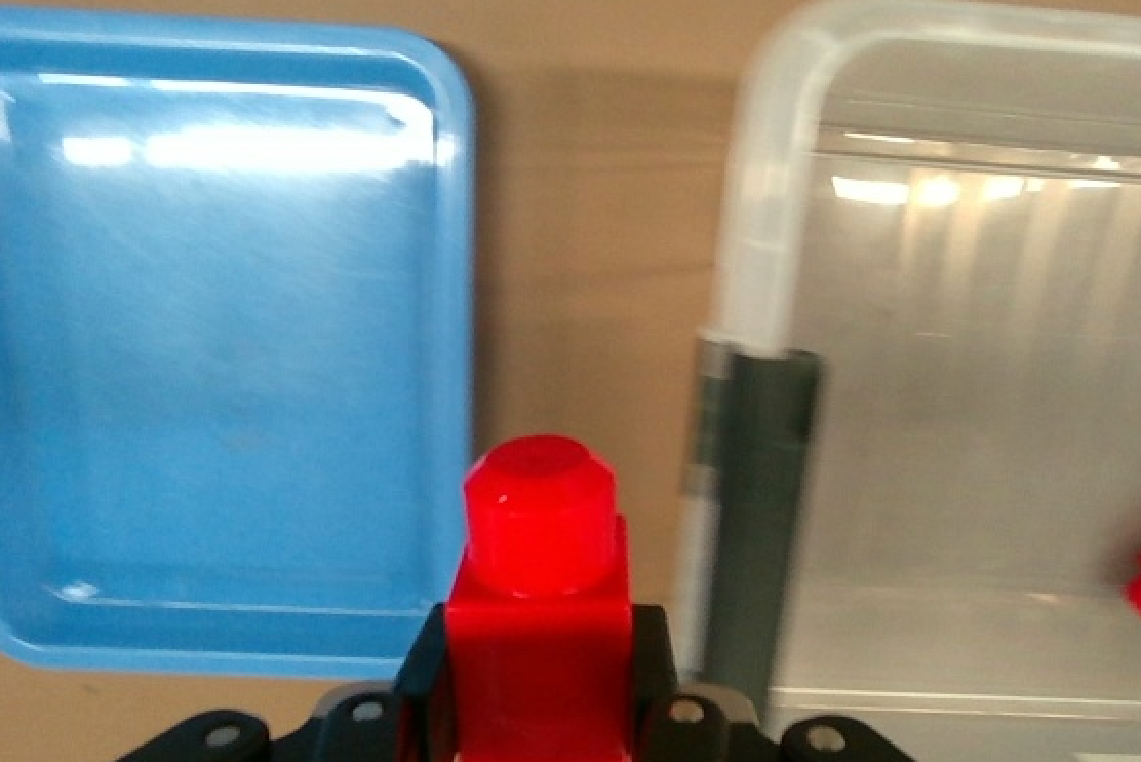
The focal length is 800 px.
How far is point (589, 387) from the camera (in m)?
0.422
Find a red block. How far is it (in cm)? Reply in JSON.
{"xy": [540, 598], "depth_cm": 13.3}
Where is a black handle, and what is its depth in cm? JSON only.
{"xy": [754, 496], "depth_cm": 25.5}
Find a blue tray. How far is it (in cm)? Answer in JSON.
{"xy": [198, 333], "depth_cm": 40.8}
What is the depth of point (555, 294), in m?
0.409
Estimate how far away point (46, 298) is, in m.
0.401
